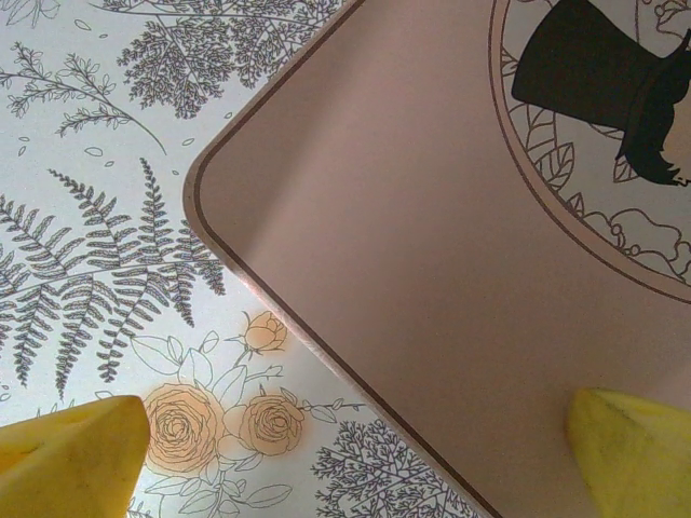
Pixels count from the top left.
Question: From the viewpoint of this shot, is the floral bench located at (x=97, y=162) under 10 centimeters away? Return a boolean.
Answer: false

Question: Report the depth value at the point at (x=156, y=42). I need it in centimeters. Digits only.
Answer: 19.1

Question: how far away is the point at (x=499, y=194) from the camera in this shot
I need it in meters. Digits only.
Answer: 0.097

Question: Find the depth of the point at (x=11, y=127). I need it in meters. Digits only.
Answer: 0.193

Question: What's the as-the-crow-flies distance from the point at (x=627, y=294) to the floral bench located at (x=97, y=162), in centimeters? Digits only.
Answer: 20.8

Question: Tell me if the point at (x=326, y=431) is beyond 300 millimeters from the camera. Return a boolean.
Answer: false

